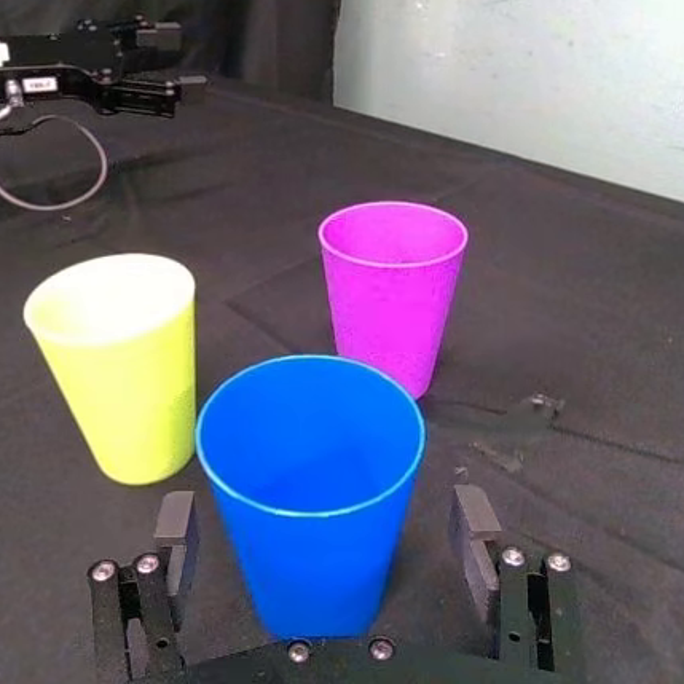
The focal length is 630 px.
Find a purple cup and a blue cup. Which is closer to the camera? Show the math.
Purple cup: pixel (399, 318), depth ≈ 26.3 cm
Blue cup: pixel (311, 440), depth ≈ 21.6 cm
Depths: 21.6 < 26.3
Answer: blue cup
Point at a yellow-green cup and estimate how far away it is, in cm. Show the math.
Location: (112, 318)
Edge pixels: (108, 256), (111, 479)
Size in the image = √((111 - 108)² + (479 - 256)²) = 223 px
Physical size ≈ 9.4 cm
Depth = focal length · physical size / size in the image = 630 · 9.4 / 223 = 26.6 cm
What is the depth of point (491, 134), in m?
0.881
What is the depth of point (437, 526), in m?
0.242
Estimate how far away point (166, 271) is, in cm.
25.7
